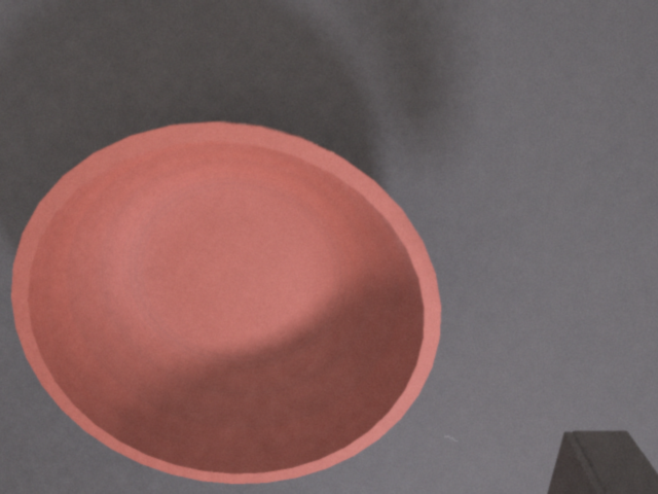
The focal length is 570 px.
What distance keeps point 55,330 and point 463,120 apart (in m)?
0.092

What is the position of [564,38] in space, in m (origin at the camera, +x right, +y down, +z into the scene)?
(0.044, -0.039, 0.109)

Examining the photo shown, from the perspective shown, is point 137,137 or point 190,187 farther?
point 190,187

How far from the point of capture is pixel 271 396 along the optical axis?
0.133m

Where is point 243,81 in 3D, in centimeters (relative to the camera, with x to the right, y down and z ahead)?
(-1.7, -3.2, 11.0)

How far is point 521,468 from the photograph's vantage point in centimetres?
15.9

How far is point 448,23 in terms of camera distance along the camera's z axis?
0.107 m

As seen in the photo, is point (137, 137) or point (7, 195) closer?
point (137, 137)

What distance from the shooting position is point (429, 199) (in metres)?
0.122

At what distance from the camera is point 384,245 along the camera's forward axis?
11.2 cm

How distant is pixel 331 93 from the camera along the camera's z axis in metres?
0.112

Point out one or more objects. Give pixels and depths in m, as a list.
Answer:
- bowl (226, 303): 0.128 m

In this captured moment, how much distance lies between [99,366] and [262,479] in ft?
0.141

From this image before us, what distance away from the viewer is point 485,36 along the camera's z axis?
108 millimetres

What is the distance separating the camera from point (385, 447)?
0.505 ft

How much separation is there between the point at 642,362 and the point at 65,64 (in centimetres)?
14.6

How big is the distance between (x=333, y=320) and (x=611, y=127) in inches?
2.72
